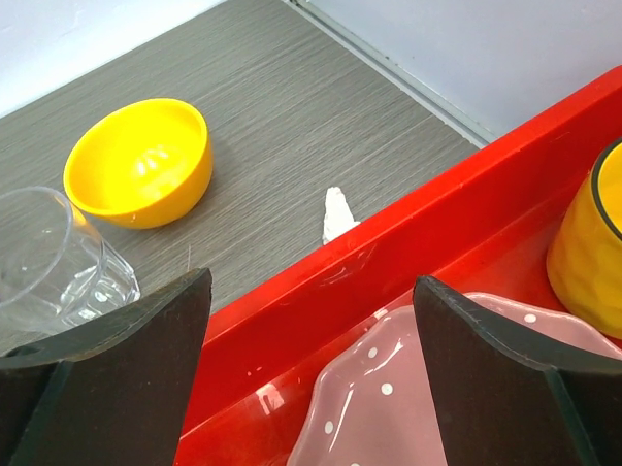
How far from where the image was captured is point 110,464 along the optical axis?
82 millimetres

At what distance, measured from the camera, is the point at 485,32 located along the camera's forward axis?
1.006 feet

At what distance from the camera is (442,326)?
0.116 metres

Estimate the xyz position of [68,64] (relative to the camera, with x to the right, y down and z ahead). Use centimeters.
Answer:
(-29.2, -20.3, 48.8)

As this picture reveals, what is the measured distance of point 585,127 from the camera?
0.231 meters

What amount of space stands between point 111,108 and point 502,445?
0.462m

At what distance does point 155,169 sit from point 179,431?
0.259 m

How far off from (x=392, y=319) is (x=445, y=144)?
16.5 cm

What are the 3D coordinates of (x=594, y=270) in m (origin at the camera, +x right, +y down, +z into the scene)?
(0.140, 0.019, 0.195)

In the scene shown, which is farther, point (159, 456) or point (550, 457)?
point (159, 456)

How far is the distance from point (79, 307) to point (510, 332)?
0.251 metres

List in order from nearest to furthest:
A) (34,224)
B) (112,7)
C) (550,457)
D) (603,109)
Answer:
(550,457)
(603,109)
(34,224)
(112,7)

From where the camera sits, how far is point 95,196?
0.309m

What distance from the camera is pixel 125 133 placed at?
33.1 centimetres

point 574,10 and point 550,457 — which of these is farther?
point 574,10

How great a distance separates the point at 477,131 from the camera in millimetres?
338

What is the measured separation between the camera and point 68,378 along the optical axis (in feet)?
0.219

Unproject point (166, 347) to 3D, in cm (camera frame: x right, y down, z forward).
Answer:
(-3.9, 3.1, 10.8)

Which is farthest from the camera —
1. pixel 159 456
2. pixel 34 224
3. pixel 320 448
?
pixel 34 224

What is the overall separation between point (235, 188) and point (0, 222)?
0.160 metres

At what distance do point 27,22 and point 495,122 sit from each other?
1.626ft

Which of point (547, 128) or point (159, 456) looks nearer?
point (159, 456)

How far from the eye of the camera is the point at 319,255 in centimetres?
20.2
